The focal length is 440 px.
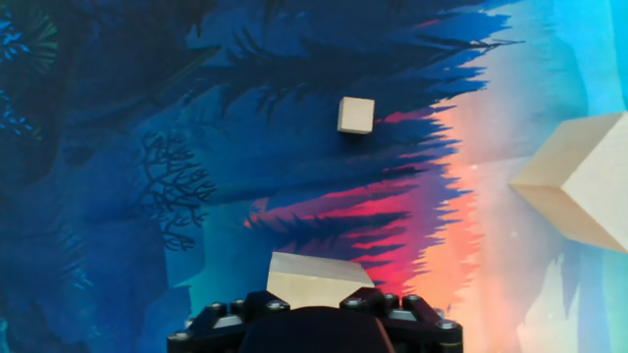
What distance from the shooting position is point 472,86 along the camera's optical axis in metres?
0.30

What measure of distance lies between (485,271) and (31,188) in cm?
30.5

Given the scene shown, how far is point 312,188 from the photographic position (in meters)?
0.30

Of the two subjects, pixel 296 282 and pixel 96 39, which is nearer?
pixel 296 282

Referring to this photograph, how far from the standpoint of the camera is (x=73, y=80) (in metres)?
0.28

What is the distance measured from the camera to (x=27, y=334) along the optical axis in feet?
0.94

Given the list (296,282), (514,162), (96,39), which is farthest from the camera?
(514,162)

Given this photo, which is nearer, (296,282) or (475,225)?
(296,282)

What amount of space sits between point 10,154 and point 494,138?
31.8cm

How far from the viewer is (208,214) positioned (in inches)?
11.51

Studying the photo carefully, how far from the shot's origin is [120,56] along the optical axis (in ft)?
0.93

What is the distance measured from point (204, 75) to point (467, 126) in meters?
0.18

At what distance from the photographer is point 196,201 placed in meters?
0.29

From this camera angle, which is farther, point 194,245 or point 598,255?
point 598,255

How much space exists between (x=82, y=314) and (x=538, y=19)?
1.191ft

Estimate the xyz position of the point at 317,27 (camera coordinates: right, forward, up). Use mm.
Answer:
(0, 293, 102)

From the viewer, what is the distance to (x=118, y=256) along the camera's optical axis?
0.29 m

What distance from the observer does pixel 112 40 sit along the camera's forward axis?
28.3 centimetres

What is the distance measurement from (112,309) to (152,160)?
0.330 ft

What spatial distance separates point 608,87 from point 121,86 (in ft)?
1.09

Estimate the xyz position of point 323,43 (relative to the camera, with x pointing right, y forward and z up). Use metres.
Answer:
(0.004, 0.294, 0.092)

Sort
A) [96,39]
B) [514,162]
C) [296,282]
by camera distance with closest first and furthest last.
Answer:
[296,282] → [96,39] → [514,162]

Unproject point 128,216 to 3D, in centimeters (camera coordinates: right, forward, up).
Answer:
(-12.3, 28.8, -2.2)
